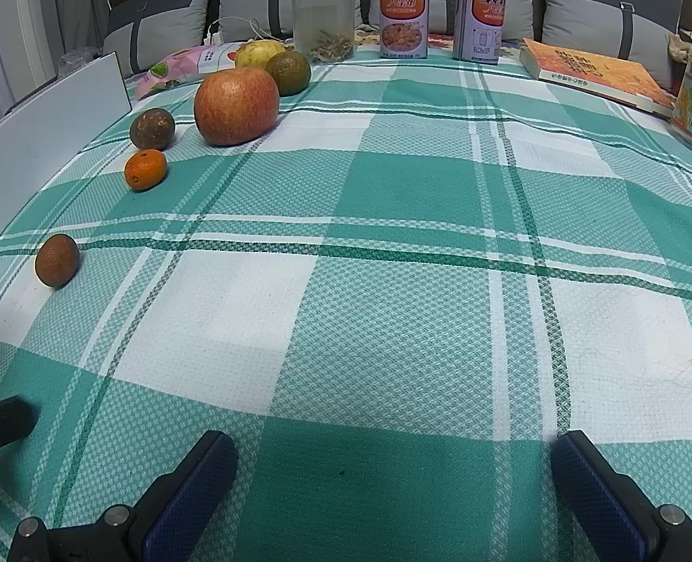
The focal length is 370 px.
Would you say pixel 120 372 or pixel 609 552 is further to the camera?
pixel 120 372

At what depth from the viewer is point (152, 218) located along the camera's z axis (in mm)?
208

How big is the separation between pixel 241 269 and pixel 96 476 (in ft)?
0.362

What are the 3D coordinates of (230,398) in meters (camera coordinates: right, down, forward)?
(-0.042, 0.040, 0.123)

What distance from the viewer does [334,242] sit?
0.174 m

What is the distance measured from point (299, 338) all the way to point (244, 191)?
0.117 meters

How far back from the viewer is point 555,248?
16.0 centimetres

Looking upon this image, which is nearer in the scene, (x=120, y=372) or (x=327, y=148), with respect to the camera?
(x=120, y=372)

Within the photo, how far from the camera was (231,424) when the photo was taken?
116mm

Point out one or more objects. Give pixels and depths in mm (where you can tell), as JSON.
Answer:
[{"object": "book", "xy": [593, 71], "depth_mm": 361}, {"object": "green-brown fruit", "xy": [288, 72], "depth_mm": 328}, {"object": "clear jar", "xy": [325, 23]}]

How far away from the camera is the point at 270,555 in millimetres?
85

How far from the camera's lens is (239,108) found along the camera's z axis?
24.2cm

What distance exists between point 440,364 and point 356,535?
0.210 feet

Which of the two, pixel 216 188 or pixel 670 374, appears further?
pixel 216 188

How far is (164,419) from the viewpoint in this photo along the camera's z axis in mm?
119

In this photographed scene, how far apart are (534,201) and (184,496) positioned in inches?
8.23

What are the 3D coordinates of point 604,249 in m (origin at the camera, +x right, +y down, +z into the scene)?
(0.130, -0.020, 0.158)

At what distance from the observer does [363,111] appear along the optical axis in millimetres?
291
